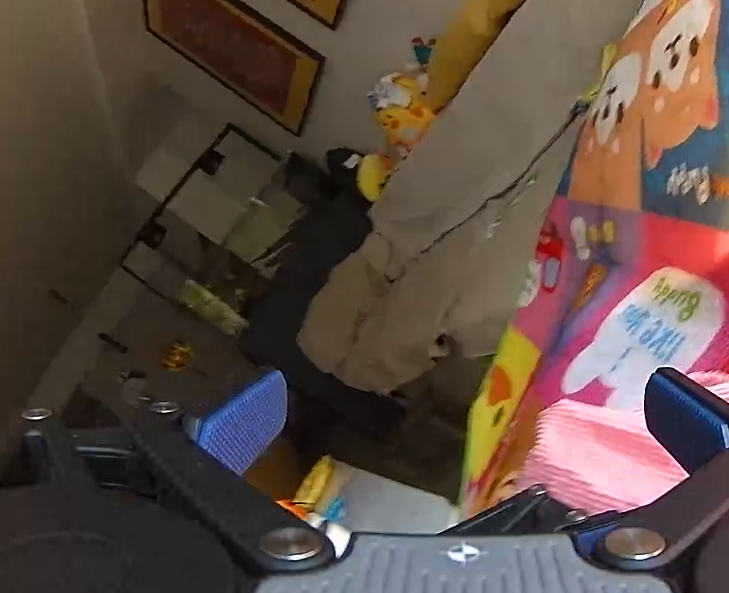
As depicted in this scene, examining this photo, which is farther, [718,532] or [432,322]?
[432,322]

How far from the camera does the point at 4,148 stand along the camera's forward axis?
7.894ft

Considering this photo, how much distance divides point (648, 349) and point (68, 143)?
326.1cm

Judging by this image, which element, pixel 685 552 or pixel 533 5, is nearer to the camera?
pixel 685 552

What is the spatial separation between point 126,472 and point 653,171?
0.47 metres

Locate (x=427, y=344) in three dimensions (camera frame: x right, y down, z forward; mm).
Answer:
(167, 127, 1539)

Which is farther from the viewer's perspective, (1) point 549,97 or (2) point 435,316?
(2) point 435,316

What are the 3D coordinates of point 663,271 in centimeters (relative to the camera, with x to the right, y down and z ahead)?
(23.6, -1.7, 42.0)

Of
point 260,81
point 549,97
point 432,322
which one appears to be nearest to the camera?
point 549,97

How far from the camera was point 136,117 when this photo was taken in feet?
10.75

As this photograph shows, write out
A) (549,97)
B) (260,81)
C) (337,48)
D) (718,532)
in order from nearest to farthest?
(718,532)
(549,97)
(337,48)
(260,81)

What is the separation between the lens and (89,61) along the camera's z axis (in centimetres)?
254.2

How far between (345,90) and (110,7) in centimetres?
129.6

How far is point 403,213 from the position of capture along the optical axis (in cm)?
222.2

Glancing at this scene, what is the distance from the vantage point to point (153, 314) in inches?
158.70

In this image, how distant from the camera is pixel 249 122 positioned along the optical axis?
2902 mm

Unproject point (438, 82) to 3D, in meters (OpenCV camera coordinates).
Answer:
(0.214, -0.653, 1.684)

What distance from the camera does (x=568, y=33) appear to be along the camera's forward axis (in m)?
1.16

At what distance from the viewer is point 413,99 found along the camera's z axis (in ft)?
6.11

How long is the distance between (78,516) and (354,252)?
2560mm

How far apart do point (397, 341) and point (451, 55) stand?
879 millimetres

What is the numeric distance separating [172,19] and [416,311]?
1827mm

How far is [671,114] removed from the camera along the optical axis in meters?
0.40
